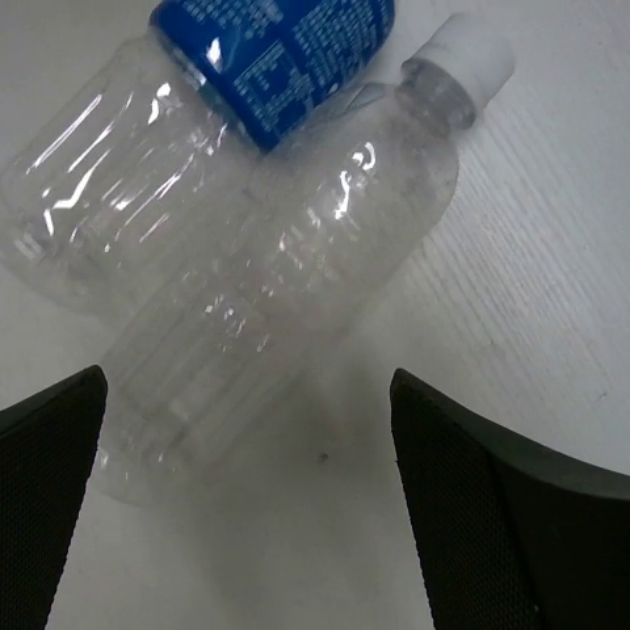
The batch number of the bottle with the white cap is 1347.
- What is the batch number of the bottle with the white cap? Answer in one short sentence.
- The batch number of the bottle with the white cap is 1347.
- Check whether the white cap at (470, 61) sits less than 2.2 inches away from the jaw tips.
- No
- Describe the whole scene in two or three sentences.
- Two clear, empty-looking bottles lie side by side on a pale surface, one with a white cap and the other with a blue label carrying white print. The dark fingers of a gripper reach in from the lower left and lower right.
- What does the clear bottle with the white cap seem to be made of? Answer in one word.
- Plastic
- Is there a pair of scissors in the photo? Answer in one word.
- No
